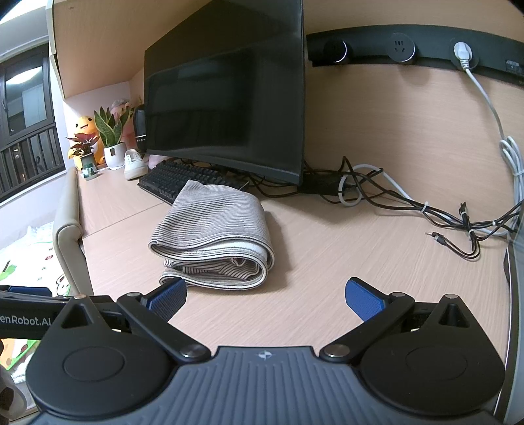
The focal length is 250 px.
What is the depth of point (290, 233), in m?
0.429
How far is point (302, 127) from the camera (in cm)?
34.9
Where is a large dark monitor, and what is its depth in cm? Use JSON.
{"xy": [224, 76], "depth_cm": 43.3}
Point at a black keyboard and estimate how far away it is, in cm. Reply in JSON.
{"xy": [164, 182], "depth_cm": 63.8}
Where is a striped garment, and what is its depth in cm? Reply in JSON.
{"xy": [212, 239], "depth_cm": 31.2}
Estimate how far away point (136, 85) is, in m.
1.417
